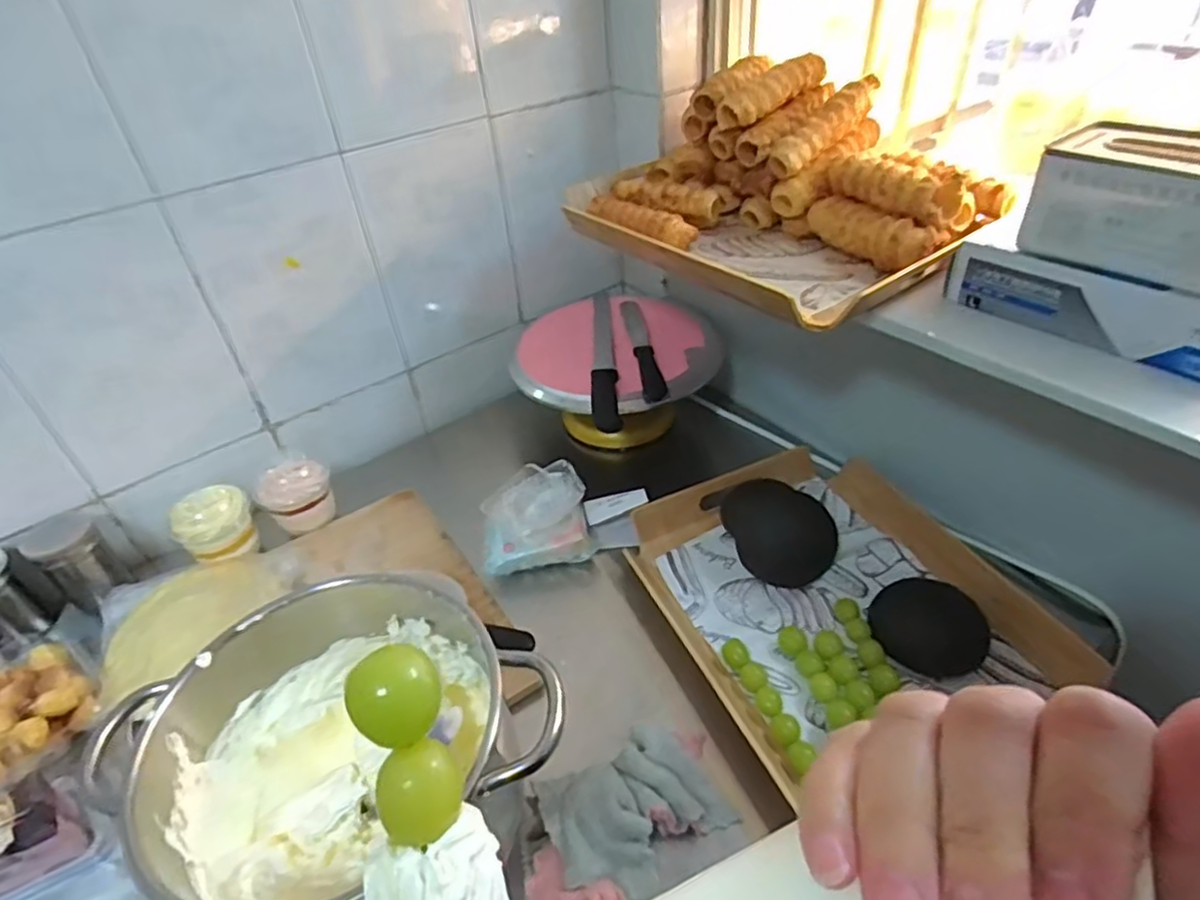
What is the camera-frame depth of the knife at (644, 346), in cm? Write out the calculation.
Opposite edges: (629, 300), (659, 402)
Actual span across the view ≈ 14.8 cm
Span in the image = sqrt((659 - 629)^2 + (402 - 300)^2) = 106 px
Focal length ≈ 670 px
Distance = focal length * actual span / span in the image = 670 * 14.8 / 106 = 93.5 cm
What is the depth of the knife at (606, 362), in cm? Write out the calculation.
Opposite edges: (595, 296), (608, 433)
Actual span across the view ≈ 18.7 cm
Span in the image = sqrt((608 - 595)^2 + (433 - 296)^2) = 138 px
Distance = focal length * actual span / span in the image = 670 * 18.7 / 138 = 90.8 cm
